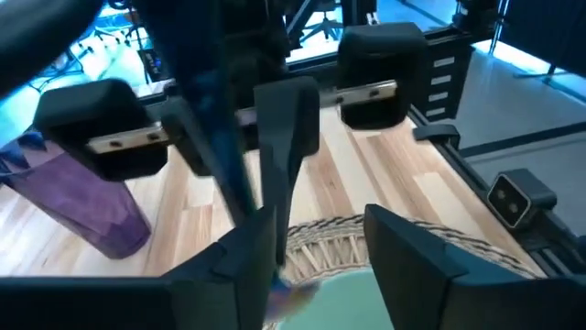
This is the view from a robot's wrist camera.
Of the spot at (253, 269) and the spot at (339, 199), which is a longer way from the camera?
The spot at (339, 199).
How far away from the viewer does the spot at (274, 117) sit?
~14.4 centimeters.
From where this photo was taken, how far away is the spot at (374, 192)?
~37.9 centimeters.
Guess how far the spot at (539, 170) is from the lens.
~140.8 centimeters.
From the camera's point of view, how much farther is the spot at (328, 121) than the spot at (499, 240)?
~21.3 centimeters.
